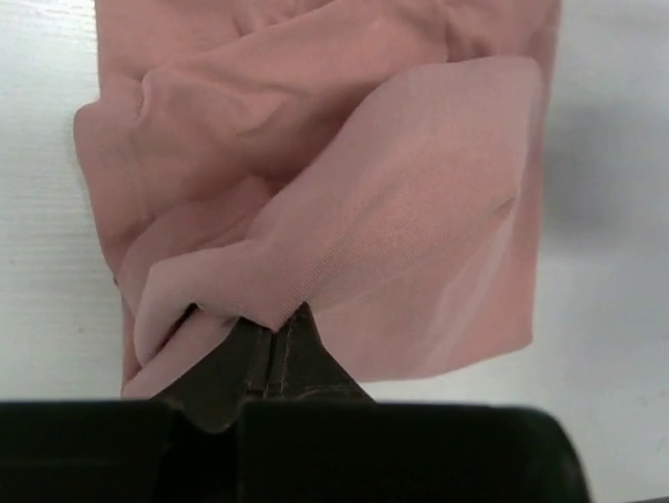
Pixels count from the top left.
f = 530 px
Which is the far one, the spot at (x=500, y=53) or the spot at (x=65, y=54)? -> the spot at (x=500, y=53)
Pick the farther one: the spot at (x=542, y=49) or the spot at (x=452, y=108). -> the spot at (x=542, y=49)
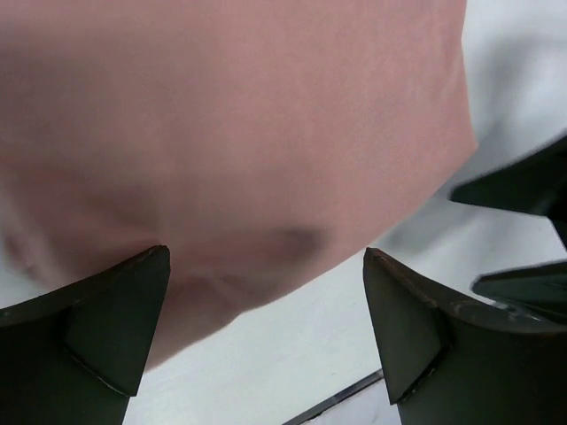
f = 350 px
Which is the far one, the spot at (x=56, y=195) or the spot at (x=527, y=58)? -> the spot at (x=527, y=58)
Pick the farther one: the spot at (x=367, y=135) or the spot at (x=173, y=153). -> the spot at (x=367, y=135)
